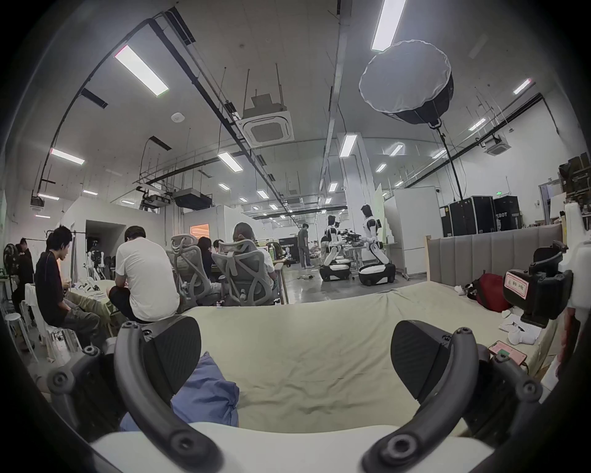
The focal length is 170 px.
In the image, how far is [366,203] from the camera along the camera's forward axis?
19.687 ft

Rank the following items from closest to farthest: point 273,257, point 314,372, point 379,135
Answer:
point 314,372 < point 273,257 < point 379,135

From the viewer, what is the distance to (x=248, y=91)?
3624mm

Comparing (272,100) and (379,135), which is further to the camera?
(379,135)

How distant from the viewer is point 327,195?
7918mm

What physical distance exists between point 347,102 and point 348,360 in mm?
6023

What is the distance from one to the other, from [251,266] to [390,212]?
10.979 feet

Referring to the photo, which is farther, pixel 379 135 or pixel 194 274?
pixel 379 135

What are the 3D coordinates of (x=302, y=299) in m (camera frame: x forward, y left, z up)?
(3.009, -0.122, -1.117)

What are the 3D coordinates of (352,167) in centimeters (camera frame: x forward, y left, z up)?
(614.2, -217.2, 263.3)

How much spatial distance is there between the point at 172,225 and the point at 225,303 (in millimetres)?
6599

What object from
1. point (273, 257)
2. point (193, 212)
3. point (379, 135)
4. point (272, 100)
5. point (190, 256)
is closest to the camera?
point (190, 256)

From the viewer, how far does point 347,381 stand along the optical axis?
395 mm

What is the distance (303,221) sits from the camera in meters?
8.078

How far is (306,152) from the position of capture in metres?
6.850

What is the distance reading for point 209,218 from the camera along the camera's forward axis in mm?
6925

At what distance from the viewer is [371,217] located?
123.81 inches

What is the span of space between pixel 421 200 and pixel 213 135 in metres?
6.379

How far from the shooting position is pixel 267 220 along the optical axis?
8341 millimetres

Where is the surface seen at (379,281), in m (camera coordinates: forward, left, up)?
(2.968, -1.547, -0.824)

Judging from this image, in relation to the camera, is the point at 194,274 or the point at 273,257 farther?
the point at 273,257

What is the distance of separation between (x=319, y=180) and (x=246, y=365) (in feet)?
26.634

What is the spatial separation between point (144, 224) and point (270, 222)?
5746mm
